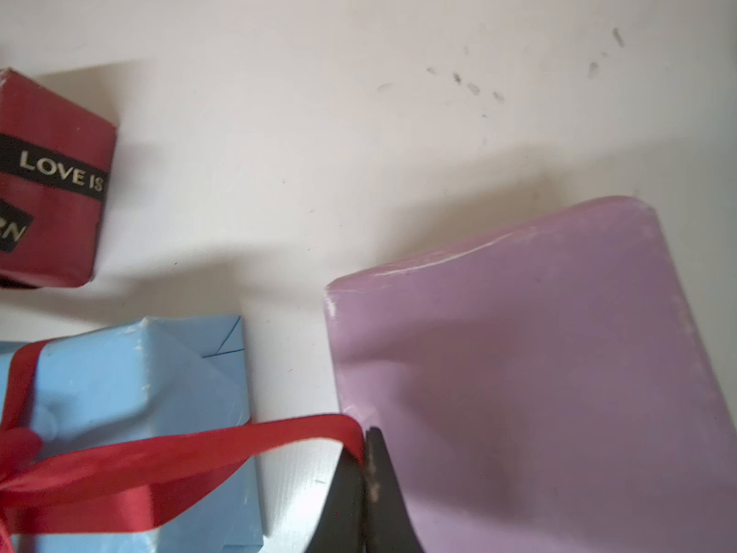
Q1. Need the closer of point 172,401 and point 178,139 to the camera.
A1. The closer one is point 172,401.

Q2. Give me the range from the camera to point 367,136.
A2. It's roughly 22.7 centimetres from the lens.

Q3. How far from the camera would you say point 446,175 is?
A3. Maybe 21.2 centimetres.

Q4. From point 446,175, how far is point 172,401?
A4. Approximately 20.6 centimetres.

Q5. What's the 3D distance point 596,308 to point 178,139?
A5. I'd say 31.2 centimetres.

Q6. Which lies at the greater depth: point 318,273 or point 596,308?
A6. Point 318,273 sits farther back.

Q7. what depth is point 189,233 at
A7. 24.5 centimetres or so.

